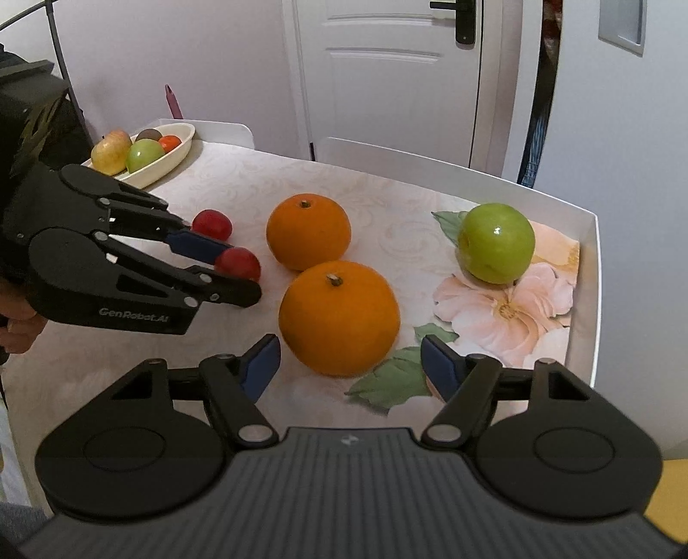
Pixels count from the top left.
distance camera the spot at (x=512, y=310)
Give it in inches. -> 7.4 in
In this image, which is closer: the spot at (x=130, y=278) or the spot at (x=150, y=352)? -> the spot at (x=130, y=278)
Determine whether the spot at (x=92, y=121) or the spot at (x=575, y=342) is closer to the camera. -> the spot at (x=575, y=342)
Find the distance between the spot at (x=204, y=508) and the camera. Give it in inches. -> 1.4 in
